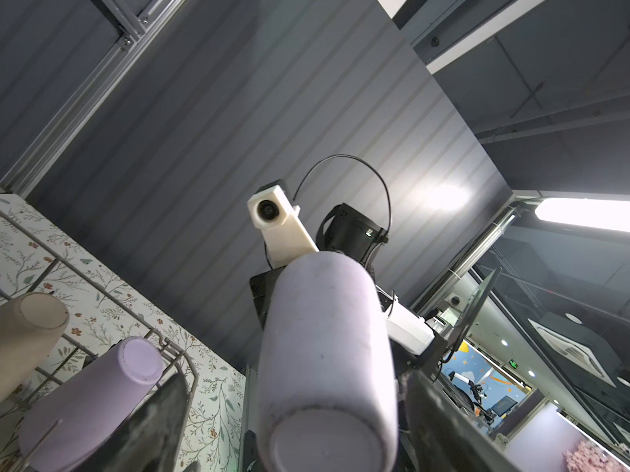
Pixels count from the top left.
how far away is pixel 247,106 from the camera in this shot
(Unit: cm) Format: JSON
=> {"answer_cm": 67.0}
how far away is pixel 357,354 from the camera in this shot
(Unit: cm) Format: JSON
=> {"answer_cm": 11.5}
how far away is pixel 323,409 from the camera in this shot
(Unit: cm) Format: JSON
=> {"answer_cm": 9.8}
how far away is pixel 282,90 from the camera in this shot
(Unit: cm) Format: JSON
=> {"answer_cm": 68.1}
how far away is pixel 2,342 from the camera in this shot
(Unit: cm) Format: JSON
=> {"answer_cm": 23.6}
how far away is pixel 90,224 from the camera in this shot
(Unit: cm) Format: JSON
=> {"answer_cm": 64.0}
